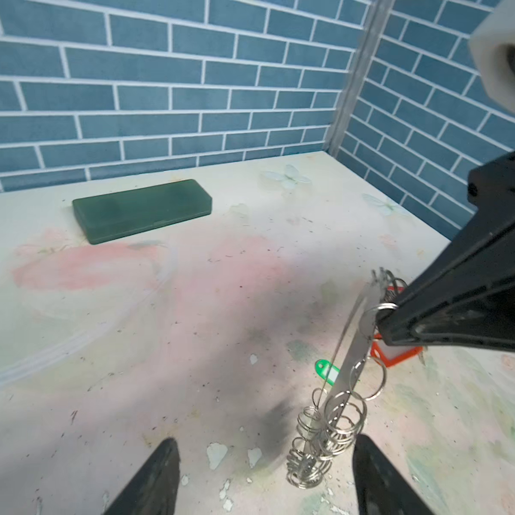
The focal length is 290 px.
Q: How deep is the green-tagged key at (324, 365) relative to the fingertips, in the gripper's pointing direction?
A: 20.7 cm or so.
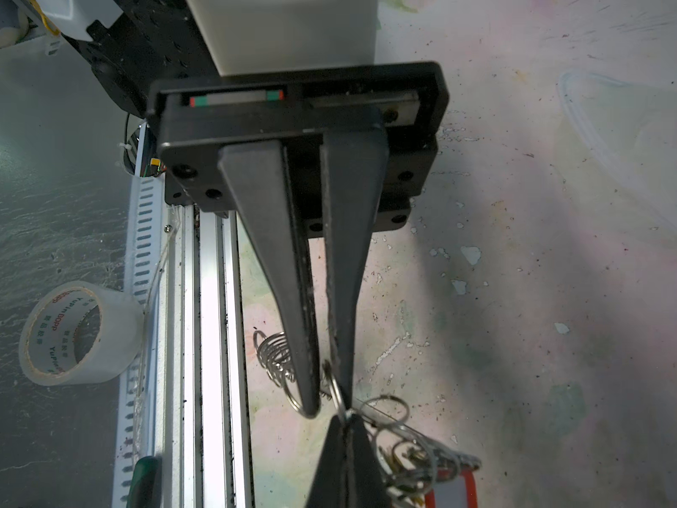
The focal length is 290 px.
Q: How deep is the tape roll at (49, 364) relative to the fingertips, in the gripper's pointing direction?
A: 15.4 cm or so.
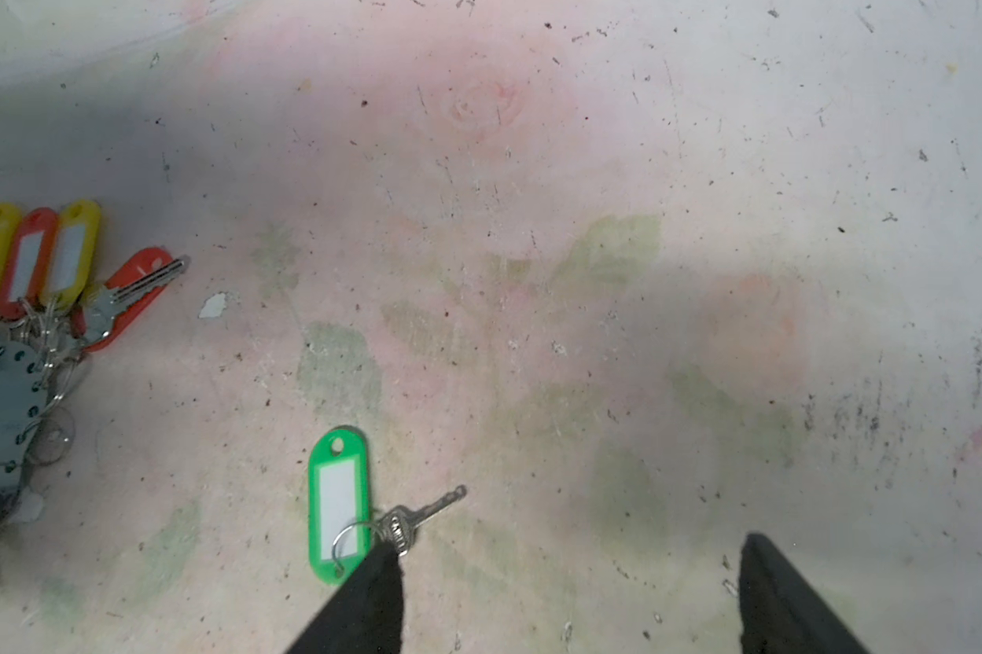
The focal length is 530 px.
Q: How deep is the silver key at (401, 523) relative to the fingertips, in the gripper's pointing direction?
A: 7.1 cm or so.
